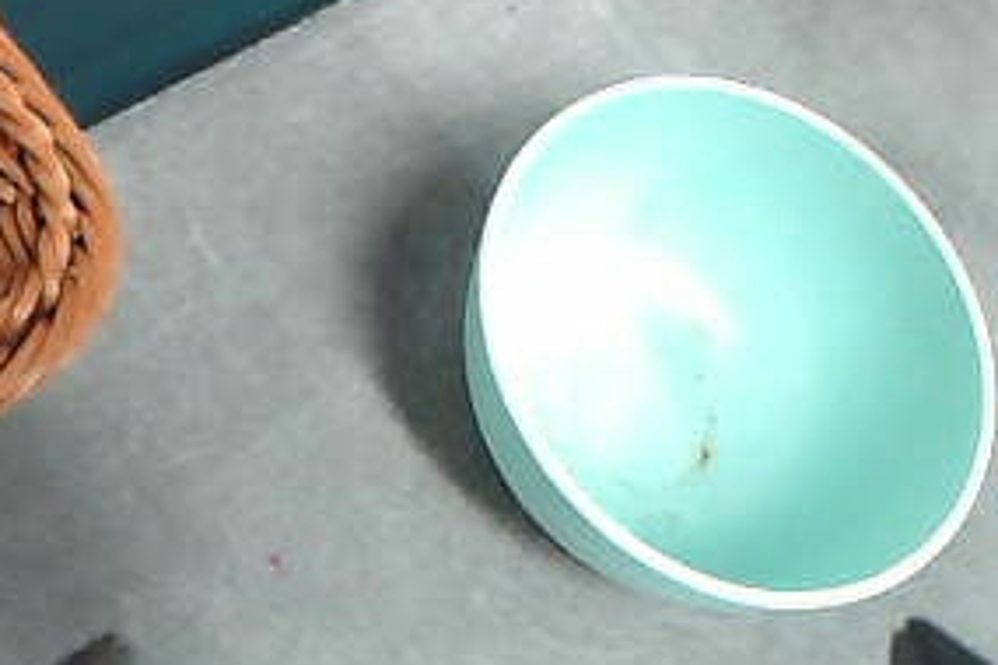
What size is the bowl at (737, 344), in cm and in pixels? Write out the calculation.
Actual size ≈ 11.6 cm
Edges: (730, 82), (730, 607)
Size in pixels = 607 − 82 = 525 px
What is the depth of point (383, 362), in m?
0.363
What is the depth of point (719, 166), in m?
0.371
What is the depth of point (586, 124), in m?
0.348
